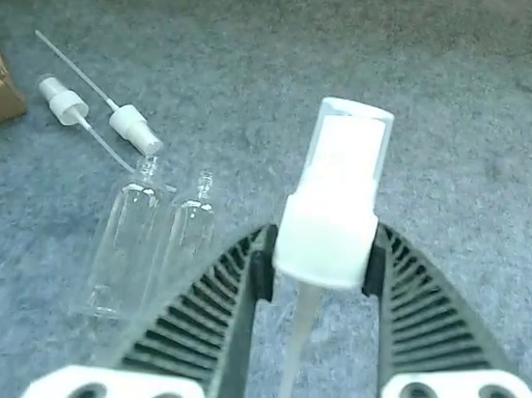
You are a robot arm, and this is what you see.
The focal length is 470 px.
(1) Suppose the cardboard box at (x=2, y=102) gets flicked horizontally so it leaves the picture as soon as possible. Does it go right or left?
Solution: left
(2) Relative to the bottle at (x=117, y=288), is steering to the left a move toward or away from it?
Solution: toward
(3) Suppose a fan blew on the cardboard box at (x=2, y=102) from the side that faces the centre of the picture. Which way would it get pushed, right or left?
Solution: left
